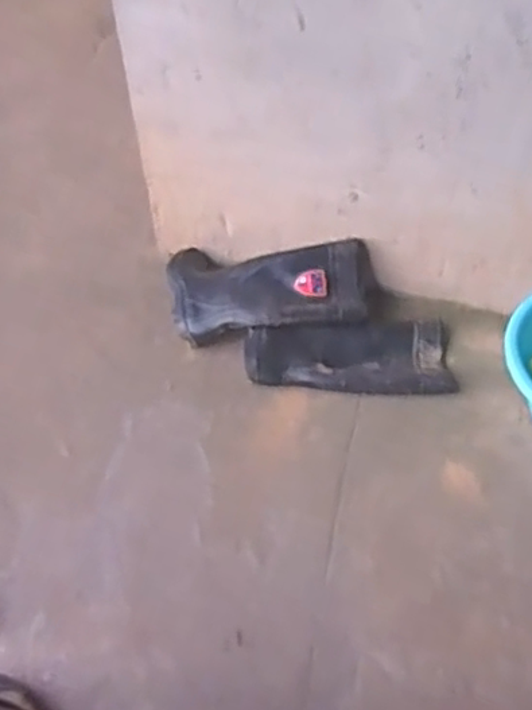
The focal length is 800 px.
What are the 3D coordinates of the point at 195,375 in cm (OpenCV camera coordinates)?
(-12.6, 3.3, 145.3)

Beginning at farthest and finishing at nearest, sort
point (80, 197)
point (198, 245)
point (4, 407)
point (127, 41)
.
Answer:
point (80, 197)
point (198, 245)
point (4, 407)
point (127, 41)

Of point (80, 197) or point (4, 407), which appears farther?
point (80, 197)

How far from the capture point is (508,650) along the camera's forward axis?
1.087 m

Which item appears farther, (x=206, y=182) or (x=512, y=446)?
(x=206, y=182)

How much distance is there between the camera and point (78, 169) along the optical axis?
190.8cm

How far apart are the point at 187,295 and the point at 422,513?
0.583m

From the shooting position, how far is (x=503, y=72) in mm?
1174

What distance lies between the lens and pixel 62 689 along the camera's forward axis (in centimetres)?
109.0

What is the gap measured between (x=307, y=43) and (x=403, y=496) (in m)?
0.725

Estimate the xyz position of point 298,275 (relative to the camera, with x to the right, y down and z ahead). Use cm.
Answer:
(5.9, -14.8, 145.7)

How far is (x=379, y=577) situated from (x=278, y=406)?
13.49 inches

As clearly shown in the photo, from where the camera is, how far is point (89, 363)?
1.488m

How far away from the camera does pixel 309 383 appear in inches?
54.52

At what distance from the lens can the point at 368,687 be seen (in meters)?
1.066

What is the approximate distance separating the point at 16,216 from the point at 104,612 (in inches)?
39.48

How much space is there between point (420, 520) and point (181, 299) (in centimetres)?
59.3

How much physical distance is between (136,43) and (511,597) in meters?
1.021

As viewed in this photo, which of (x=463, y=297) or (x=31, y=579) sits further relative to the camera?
(x=463, y=297)

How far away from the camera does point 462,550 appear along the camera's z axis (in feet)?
3.919

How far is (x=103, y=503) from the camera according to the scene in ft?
4.170

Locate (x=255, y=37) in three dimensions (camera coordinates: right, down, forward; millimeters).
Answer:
(-18, -511, 1248)

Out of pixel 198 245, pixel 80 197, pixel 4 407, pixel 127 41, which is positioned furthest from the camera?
pixel 80 197
